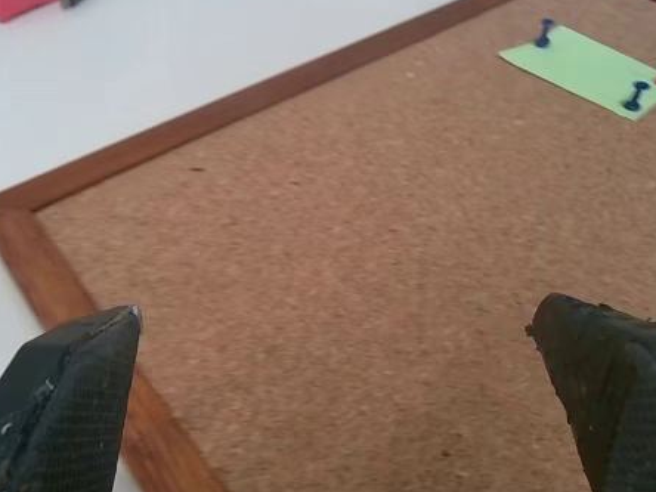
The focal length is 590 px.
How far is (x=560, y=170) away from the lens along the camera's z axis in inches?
9.74

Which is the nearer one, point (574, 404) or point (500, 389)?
point (574, 404)

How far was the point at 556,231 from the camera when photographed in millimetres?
223

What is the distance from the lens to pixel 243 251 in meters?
0.212

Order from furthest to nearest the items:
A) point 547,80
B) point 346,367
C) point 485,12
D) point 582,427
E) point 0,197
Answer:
point 485,12 → point 547,80 → point 0,197 → point 346,367 → point 582,427

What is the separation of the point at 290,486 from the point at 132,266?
0.322 ft

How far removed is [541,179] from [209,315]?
0.145 meters

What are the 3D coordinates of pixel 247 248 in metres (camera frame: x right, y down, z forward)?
(-0.029, 0.001, 0.213)

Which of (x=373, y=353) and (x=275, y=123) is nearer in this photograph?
(x=373, y=353)

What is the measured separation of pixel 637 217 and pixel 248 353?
0.157 m

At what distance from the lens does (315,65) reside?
29.8 cm

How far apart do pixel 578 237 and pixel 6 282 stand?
8.64 inches

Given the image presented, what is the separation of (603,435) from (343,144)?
0.189 metres

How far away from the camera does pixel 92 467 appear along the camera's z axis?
0.250 feet

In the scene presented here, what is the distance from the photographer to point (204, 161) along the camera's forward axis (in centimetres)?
24.6

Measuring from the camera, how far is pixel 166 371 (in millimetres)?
176

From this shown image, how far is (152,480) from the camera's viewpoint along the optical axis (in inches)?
5.99

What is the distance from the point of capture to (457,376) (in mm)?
179

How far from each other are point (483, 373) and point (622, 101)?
0.174 meters

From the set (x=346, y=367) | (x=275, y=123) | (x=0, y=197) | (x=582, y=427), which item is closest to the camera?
(x=582, y=427)

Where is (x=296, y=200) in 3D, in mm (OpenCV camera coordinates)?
(-13, -18, 231)

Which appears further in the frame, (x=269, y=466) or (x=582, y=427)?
(x=269, y=466)

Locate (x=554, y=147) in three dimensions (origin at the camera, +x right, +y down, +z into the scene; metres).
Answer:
(0.097, -0.042, 0.258)
